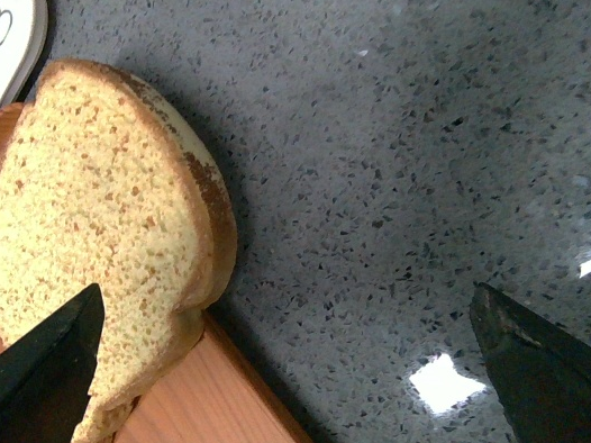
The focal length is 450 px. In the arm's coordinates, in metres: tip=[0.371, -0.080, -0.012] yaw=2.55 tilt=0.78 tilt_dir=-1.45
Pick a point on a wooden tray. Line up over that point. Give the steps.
Wooden tray: at (209, 410)
Where the gripper would land: (350, 270)
Offset right in the image ~ -0.052 m
Offset up in the image ~ -0.057 m
Image right, in the arm's axes = (cos(yaw), sin(yaw)) = (cos(2.55), sin(2.55)) = (-0.830, 0.558)
Image up, in the arm's axes = (-sin(yaw), cos(yaw)) = (-0.558, -0.830)
Move = offset right * image right + offset up * image up = -0.052 * (-0.830, 0.558) + (-0.057) * (-0.558, -0.830) = (0.075, 0.018) m
Goal = tip + move = (0.371, -0.080) + (0.075, 0.018) = (0.446, -0.062) m
Distance to move = sqrt(0.075**2 + 0.018**2) = 0.077 m
Lined up to begin with (within 0.02 m)? 0.077 >= 0.02, so no
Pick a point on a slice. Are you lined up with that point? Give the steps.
Slice: at (109, 197)
Where the gripper would land: (350, 270)
Offset right in the image ~ -0.068 m
Offset up in the image ~ 0.022 m
Image right, in the arm's axes = (cos(yaw), sin(yaw)) = (cos(2.55), sin(2.55)) = (-0.830, 0.558)
Image up, in the arm's axes = (-sin(yaw), cos(yaw)) = (-0.558, -0.830)
Move = offset right * image right + offset up * image up = -0.068 * (-0.830, 0.558) + 0.022 * (-0.558, -0.830) = (0.044, -0.056) m
Goal = tip + move = (0.371, -0.080) + (0.044, -0.056) = (0.415, -0.136) m
Distance to move = sqrt(0.044**2 + (-0.056)**2) = 0.071 m
Lined up (within 0.02 m)? 0.071 >= 0.02, so no
